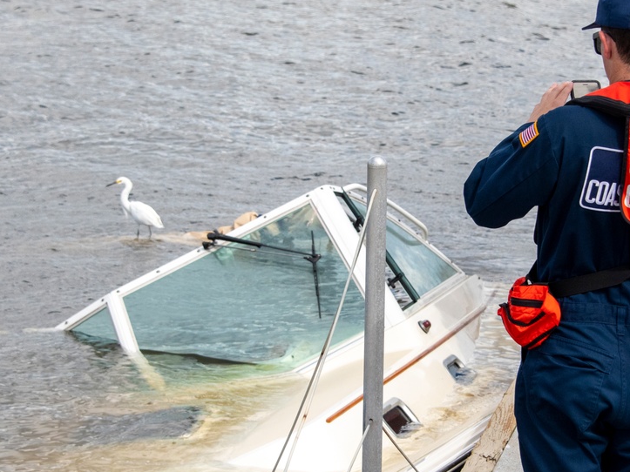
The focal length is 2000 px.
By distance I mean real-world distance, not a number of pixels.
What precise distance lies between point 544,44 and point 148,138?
14.2 m

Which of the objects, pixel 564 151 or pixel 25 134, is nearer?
pixel 564 151

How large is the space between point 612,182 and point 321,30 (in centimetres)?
4318

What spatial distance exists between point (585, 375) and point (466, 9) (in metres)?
46.3

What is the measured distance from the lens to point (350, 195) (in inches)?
455

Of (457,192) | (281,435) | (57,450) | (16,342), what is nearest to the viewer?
(281,435)

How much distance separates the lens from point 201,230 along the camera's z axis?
24.6 meters

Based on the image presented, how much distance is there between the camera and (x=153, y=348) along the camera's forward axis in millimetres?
10945

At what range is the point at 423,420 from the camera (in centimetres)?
983

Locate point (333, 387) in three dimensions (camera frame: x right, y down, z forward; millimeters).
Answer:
(88, 728, 9575)

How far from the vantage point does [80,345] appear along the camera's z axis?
1189 cm

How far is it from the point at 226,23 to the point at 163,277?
37.2m

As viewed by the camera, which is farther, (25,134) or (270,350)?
(25,134)

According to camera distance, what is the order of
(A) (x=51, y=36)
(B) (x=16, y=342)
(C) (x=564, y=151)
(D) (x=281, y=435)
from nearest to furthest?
(C) (x=564, y=151), (D) (x=281, y=435), (B) (x=16, y=342), (A) (x=51, y=36)

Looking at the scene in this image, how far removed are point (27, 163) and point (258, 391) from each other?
67.1 ft

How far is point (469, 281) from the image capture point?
39.5 feet

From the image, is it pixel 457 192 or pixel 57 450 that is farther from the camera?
pixel 457 192

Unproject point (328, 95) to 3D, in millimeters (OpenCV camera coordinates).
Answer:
(272, -2741, 38981)

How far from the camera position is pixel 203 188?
28836mm

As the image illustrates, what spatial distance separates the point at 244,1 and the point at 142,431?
132 ft

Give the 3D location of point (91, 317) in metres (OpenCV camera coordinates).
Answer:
(-1.27, 0.46, 11.37)

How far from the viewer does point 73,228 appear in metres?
24.9

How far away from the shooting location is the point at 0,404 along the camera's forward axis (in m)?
13.1
